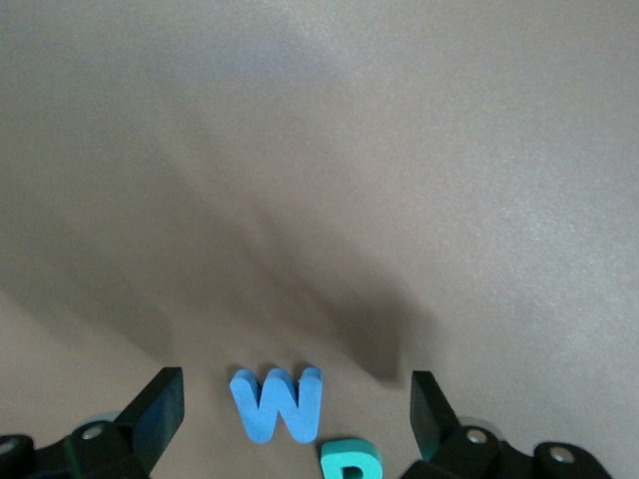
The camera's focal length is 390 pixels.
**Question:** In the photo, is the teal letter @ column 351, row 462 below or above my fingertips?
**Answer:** Below

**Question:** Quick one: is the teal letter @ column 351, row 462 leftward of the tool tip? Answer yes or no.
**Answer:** No

